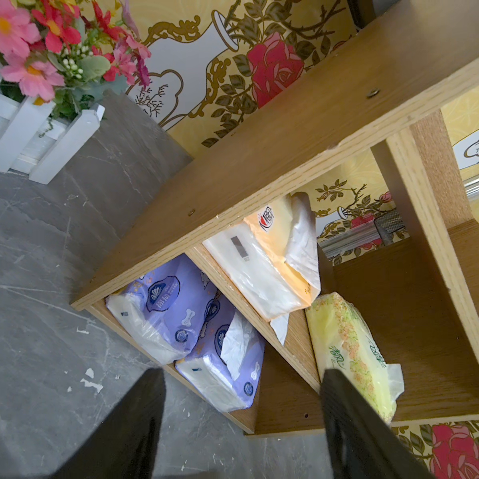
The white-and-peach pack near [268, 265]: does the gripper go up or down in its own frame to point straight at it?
down
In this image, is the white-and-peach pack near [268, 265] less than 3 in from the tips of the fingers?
No
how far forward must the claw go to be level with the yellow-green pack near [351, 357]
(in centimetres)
12.8
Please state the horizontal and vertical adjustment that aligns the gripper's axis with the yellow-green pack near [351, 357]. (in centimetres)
right by 11.5, down by 14.2
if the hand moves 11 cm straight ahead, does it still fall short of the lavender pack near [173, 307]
Yes
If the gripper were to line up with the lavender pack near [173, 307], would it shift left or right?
left
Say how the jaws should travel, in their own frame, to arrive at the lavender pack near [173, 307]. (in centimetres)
left by 7.4, down by 12.1, forward by 17.3
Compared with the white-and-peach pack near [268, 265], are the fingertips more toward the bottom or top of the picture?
Bottom
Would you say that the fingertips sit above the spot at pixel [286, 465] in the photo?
Yes
